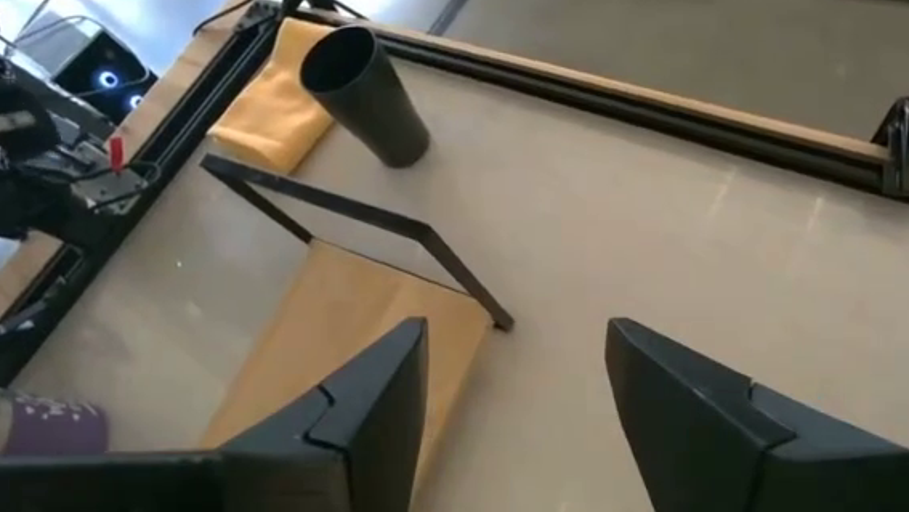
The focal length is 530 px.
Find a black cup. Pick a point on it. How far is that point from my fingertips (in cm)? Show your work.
Where the fingertips would meet: at (532, 340), depth ≈ 10.9 cm
Black cup: at (375, 122), depth ≈ 47.7 cm
Forward = object depth - fingertip depth = 47.7 - 10.9 = 36.8 cm
Right of the fingertips ≈ -10.7 cm
Down from the fingertips ≈ -13.6 cm
Total distance = √(forward² + right² + down²) = √(36.8² + (-10.7)² + (-13.6)²) = 40.7 cm
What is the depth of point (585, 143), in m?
0.49
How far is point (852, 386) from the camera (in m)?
0.34
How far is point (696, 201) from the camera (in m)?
0.43
